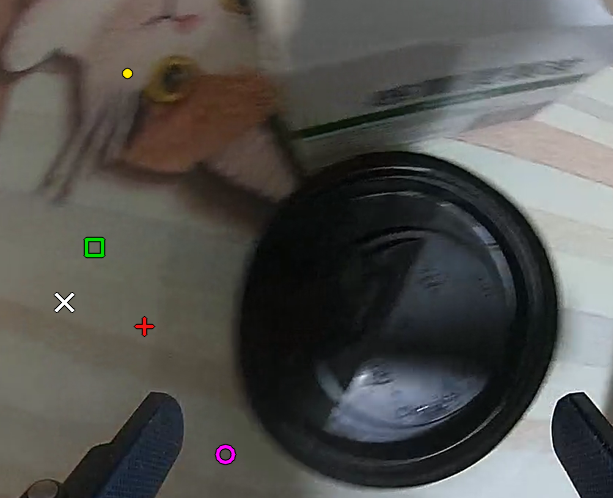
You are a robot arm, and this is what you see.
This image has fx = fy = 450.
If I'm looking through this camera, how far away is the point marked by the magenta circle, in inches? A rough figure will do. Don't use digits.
six inches
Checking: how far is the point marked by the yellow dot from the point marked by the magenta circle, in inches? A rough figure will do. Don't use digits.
six inches
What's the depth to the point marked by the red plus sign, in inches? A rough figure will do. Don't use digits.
seven inches
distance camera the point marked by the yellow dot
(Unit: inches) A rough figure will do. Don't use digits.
seven inches
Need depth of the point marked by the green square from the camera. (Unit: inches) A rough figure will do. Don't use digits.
seven inches
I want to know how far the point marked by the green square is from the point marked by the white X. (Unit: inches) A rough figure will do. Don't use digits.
one inch
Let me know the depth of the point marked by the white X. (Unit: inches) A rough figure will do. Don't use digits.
seven inches
